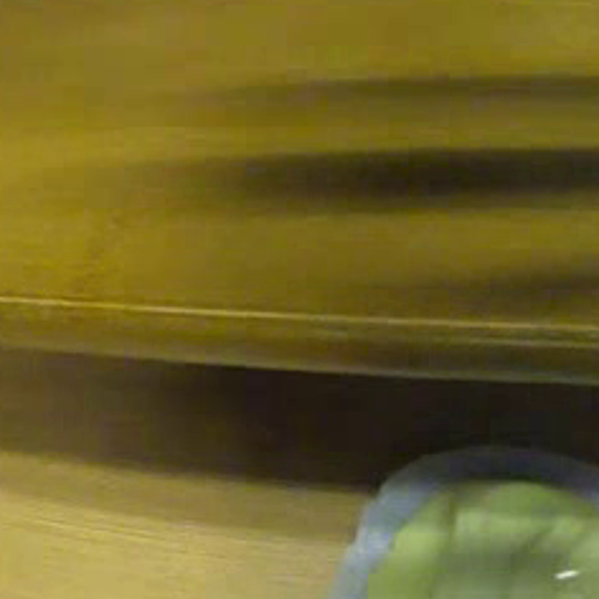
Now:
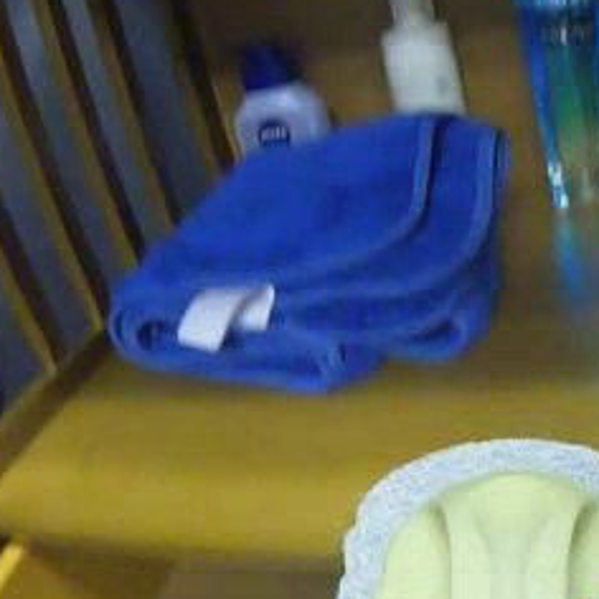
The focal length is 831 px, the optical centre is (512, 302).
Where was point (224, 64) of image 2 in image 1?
out of view
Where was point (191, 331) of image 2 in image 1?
out of view
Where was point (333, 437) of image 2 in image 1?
[110, 52]
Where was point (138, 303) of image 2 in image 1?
out of view
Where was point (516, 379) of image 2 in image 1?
out of view
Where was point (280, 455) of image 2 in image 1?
[1, 93]
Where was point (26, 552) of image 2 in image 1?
out of view
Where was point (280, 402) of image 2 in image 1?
out of view
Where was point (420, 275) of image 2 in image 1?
out of view
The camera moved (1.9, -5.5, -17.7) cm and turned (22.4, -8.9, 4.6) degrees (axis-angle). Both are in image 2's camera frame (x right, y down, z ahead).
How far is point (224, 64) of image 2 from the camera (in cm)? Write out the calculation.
In image 1: out of view, so can't triangulate
Depth ~ 56.5 cm
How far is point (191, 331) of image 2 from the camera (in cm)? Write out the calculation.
In image 1: out of view, so can't triangulate
Depth ~ 35.3 cm
